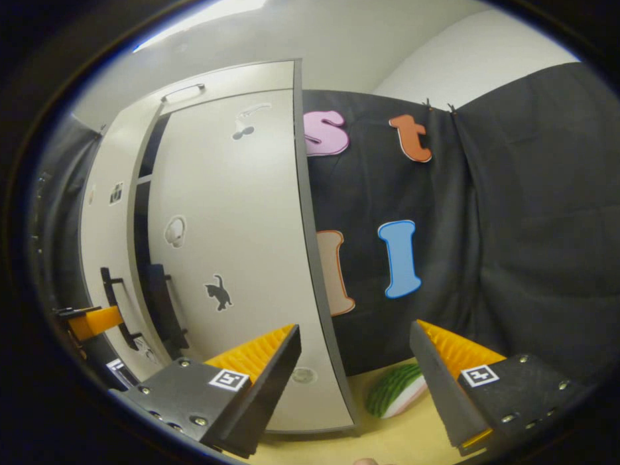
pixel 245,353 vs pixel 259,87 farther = pixel 259,87
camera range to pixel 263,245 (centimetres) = 27.8
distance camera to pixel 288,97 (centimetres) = 31.1
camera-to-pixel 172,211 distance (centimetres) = 27.1
